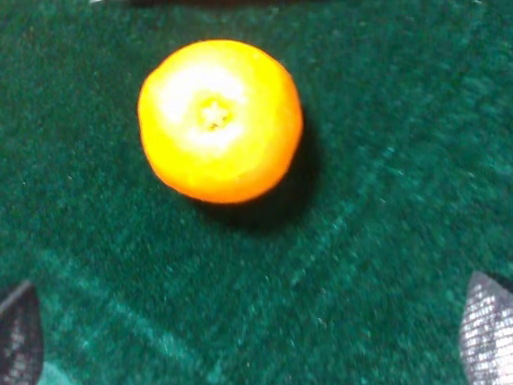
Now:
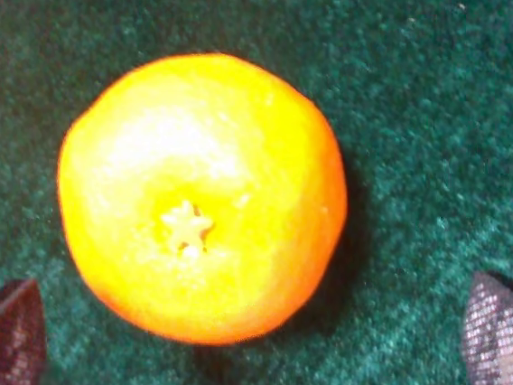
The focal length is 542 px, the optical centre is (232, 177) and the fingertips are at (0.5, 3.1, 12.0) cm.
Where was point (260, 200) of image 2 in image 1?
[254, 99]
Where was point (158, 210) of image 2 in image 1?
[200, 108]
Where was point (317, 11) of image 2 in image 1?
[281, 28]
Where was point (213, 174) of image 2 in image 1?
[229, 87]
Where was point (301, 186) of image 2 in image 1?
[275, 94]
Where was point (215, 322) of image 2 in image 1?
[230, 171]
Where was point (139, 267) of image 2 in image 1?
[189, 140]
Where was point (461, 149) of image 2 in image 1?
[369, 103]
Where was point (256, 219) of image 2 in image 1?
[252, 109]
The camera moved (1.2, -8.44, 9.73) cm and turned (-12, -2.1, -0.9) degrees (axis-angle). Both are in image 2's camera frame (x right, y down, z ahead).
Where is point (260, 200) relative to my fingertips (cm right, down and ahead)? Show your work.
Same point in image 1: (254, 99)
Lens distortion: small
Corrected for the turn = (254, 99) rotated by (12, 2.1, 0.9) degrees = (278, -22)
Shift in y = -22 - 200 = -222 px
Pixels from centre = -22 - 177 = -199 px
Depth = (focal length · move down - pixels from centre · move ahead) / shift = (542 · (-8.44) - (-199) · 9.73) / (-222) = (-4574.48 - (-1936.27)) / (-222) = -2638.21 / (-222) = 11.9 cm
Right of the camera = (x - centre x) · depth / focal length = (260 - 232) · 11.9 / 542 = 0.6 cm
Down from the camera = (y - centre y) · depth / focal length = (200 - 177) · 11.9 / 542 = 0.5 cm
Offset = (right, down, depth) - fingertips = (0.6, 0.5, 11.9) - (0.5, 3.1, 12.0) = (0.1, -2.6, -0.1) cm
Would closing now pinch that exact spot? no
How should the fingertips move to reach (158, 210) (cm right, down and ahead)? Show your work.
Same point in image 1: (200, 108)
Lens distortion: small
Corrected for the turn = (200, 108) rotated by (12, 2.1, 0.9) degrees = (221, -13)
Shift in y = -13 - 210 = -223 px
Pixels from centre = -13 - 177 = -190 px
Depth = (focal length · move down - pixels from centre · move ahead) / shift = (542 · (-8.44) - (-190) · 9.73) / (-223) = (-4574.48 - (-1848.7)) / (-223) = -2725.78 / (-223) = 12.2 cm
Right of the camera = (x - centre x) · depth / focal length = (158 - 232) · 12.2 / 542 = -1.7 cm
Down from the camera = (y - centre y) · depth / focal length = (210 - 177) · 12.2 / 542 = 0.7 cm
Offset = (right, down, depth) - fingertips = (-1.7, 0.7, 12.2) - (0.5, 3.1, 12.0) = (-2.2, -2.4, 0.2) cm
Would closing now pinch that exact spot? no
